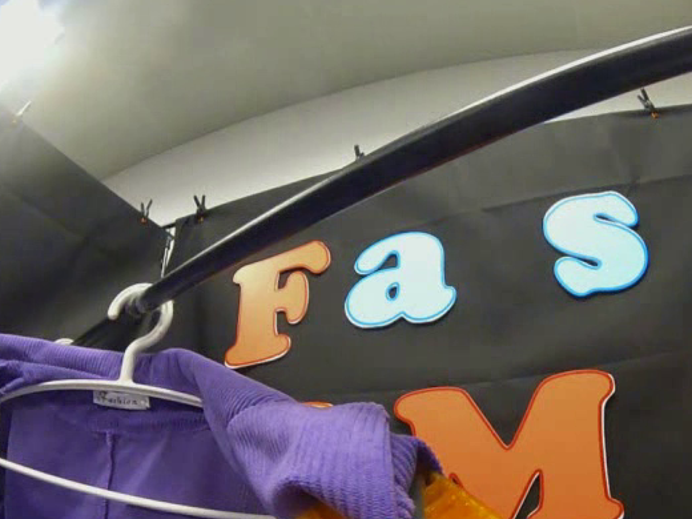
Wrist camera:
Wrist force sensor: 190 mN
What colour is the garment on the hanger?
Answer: Purple
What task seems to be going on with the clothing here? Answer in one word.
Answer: Hanging
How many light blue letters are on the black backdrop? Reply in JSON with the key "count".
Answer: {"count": 2}
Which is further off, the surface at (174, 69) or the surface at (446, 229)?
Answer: surface at (174, 69)
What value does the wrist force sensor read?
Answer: 190 mN
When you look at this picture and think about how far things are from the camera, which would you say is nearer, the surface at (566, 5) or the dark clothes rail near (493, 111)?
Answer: dark clothes rail near (493, 111)
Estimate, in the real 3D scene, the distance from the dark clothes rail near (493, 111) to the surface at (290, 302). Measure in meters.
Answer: 0.862
